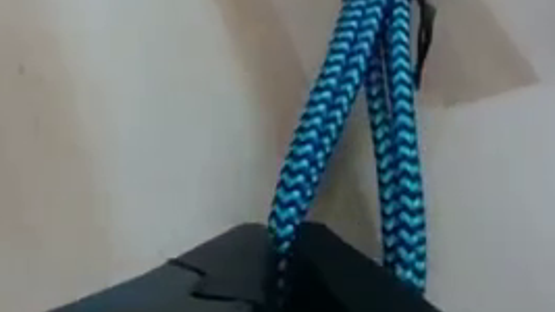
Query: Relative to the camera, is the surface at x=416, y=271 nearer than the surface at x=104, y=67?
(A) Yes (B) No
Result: A
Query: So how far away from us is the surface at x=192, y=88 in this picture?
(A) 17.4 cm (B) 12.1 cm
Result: B
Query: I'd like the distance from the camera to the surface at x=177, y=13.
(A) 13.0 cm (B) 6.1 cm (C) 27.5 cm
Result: A
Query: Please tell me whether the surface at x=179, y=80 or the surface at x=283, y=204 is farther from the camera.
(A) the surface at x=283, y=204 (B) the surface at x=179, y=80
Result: B
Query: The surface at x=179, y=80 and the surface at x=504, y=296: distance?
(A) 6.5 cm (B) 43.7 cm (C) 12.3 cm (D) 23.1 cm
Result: A
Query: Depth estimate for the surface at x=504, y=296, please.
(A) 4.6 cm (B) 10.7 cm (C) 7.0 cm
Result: B
